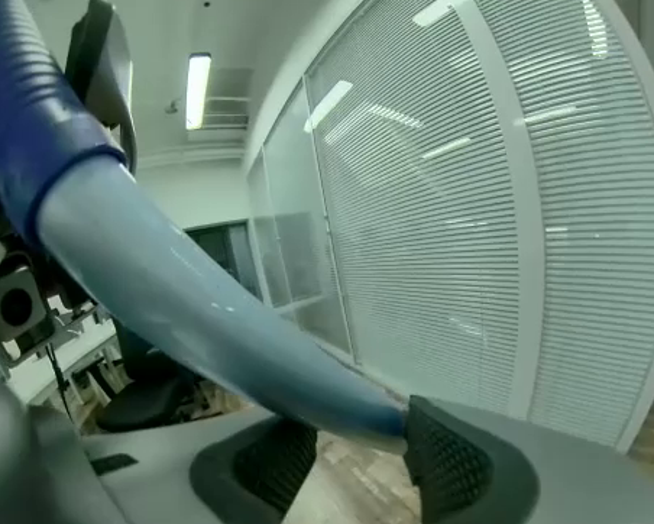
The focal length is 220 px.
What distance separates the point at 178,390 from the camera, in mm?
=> Approx. 1018 mm
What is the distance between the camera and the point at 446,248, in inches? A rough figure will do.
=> Approx. 34 in
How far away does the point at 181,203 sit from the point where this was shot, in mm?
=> Approx. 3579 mm
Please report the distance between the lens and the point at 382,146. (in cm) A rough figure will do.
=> Approx. 108 cm
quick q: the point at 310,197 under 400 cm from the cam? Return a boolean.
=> True
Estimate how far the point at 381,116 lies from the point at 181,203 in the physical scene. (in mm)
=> Approx. 3803 mm
